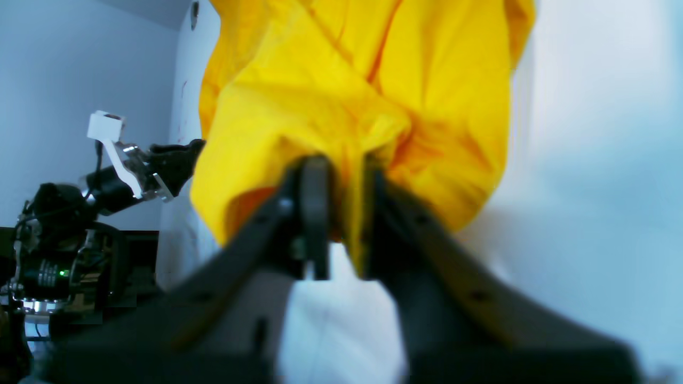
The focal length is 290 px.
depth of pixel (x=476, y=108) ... 123mm
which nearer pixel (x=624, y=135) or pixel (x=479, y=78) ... pixel (x=624, y=135)
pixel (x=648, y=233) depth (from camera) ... 93mm
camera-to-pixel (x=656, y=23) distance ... 97mm
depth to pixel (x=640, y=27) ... 100mm
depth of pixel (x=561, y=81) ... 117mm
